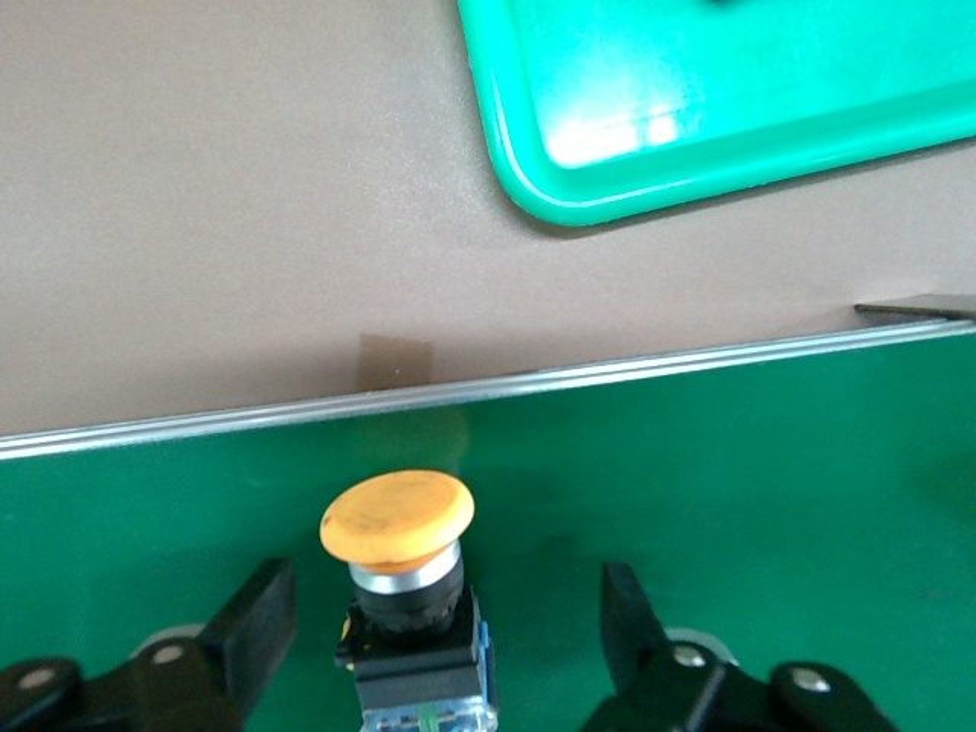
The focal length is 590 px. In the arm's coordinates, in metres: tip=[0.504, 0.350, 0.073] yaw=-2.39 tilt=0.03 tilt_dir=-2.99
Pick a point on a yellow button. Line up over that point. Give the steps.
Yellow button: at (394, 519)
Where the gripper would land: (453, 583)
Error right in the image: about -0.013 m
Error up in the image: about 0.026 m
Image right, in the arm's axes = (cos(yaw), sin(yaw)) = (cos(-2.39), sin(-2.39)) = (-0.731, -0.683)
Image up, in the arm's axes = (-sin(yaw), cos(yaw)) = (0.683, -0.731)
Move = error right * image right + error up * image up = -0.013 * (-0.731, -0.683) + 0.026 * (0.683, -0.731) = (0.027, -0.010) m
New position = tip + move = (0.504, 0.350) + (0.027, -0.010) = (0.531, 0.340) m
Length of the move = sqrt(0.027^2 + (-0.010)^2) = 0.029 m
Lined up before the move (within 0.02 m)? 0.029 >= 0.02, so no
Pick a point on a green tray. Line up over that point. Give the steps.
Green tray: at (626, 107)
Where the gripper would land: (453, 583)
Error right in the image: about 0.064 m
Error up in the image: about 0.148 m
Image right, in the arm's axes = (cos(yaw), sin(yaw)) = (cos(-2.39), sin(-2.39)) = (-0.731, -0.683)
Image up, in the arm's axes = (-sin(yaw), cos(yaw)) = (0.683, -0.731)
Move = error right * image right + error up * image up = 0.064 * (-0.731, -0.683) + 0.148 * (0.683, -0.731) = (0.054, -0.152) m
New position = tip + move = (0.504, 0.350) + (0.054, -0.152) = (0.558, 0.198) m
Length of the move = sqrt(0.054^2 + (-0.152)^2) = 0.161 m
Lined up before the move (within 0.02 m)? 0.161 >= 0.02, so no
